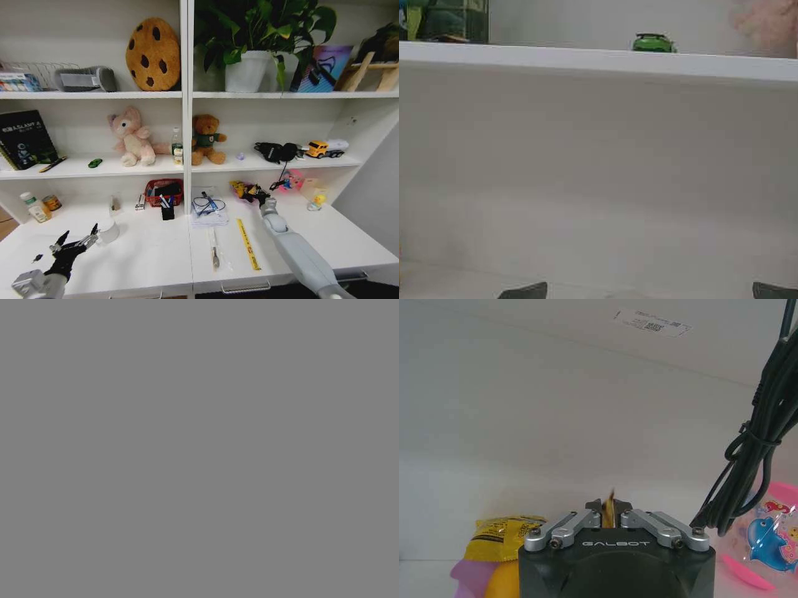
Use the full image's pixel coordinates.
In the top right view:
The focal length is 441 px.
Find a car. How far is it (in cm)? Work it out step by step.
Position in the image: (652, 43)
Edges: (633, 43), (672, 43)
Apparent span = 672 - 633 = 39 px
Real span: about 3.9 cm
Distance = focal length * real span / apparent span = 441 * 3.9 / 39 = 44.1 cm
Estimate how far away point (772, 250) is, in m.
0.63
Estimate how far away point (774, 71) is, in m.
0.36
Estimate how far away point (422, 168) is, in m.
0.72
